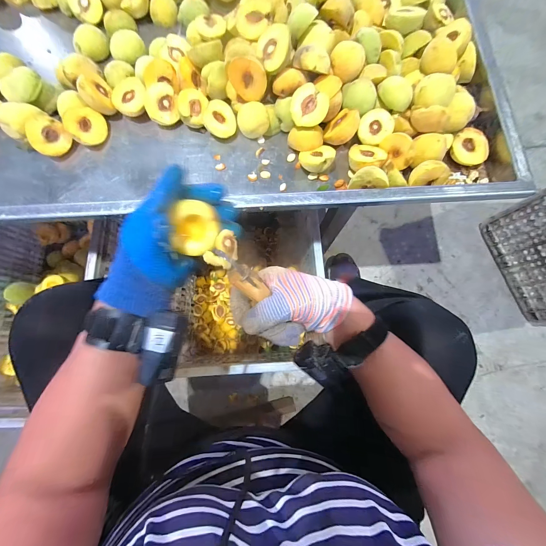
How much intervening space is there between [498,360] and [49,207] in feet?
3.673

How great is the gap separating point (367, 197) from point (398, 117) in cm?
17.3

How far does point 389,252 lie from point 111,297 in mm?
794

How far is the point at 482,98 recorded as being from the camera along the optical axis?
0.457m

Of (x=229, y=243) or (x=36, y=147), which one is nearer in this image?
(x=229, y=243)

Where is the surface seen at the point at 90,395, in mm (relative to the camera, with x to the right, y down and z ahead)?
(-163, 110, 230)

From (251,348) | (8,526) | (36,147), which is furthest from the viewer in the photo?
(251,348)

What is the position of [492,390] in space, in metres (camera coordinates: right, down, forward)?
(0.641, 0.343, 0.753)

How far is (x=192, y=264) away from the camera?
0.967 feet

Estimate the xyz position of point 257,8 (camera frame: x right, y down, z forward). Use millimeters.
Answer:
(-25, -430, 419)

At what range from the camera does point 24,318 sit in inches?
12.99

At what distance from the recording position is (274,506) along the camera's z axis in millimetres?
231

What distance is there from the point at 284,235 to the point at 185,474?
631 mm

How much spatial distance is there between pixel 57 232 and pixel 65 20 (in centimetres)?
52.8

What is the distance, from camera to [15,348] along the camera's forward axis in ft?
1.062

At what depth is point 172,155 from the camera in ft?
1.509

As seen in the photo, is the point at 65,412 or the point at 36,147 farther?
the point at 36,147

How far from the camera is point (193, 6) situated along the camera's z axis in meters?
0.511

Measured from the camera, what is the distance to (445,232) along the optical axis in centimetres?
85.8

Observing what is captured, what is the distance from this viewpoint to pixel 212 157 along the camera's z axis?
45.5cm

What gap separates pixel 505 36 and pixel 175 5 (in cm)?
132.9

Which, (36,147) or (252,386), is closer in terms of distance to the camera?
(36,147)

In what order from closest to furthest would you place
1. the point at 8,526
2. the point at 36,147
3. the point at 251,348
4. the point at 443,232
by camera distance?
1. the point at 8,526
2. the point at 36,147
3. the point at 251,348
4. the point at 443,232
